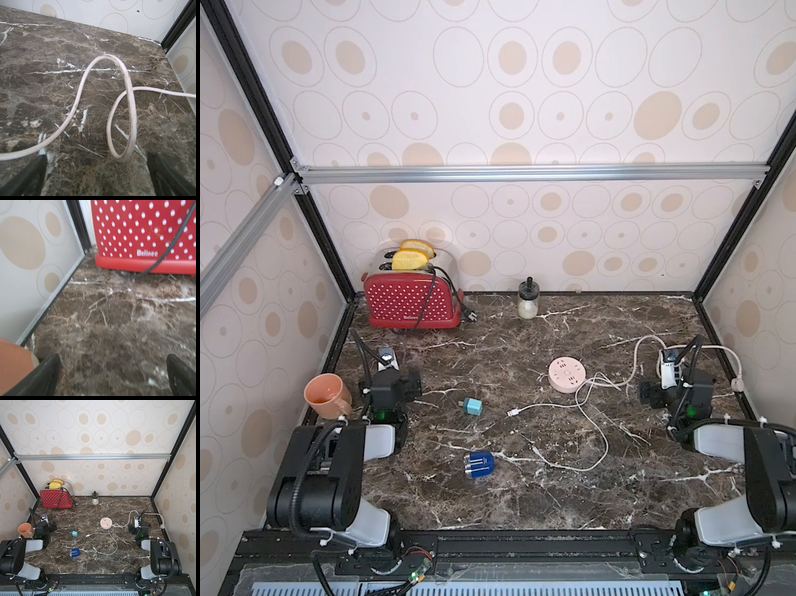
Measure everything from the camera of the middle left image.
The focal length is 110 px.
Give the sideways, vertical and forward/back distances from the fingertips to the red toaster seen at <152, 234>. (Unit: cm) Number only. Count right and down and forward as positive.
7.7, -9.4, 17.9
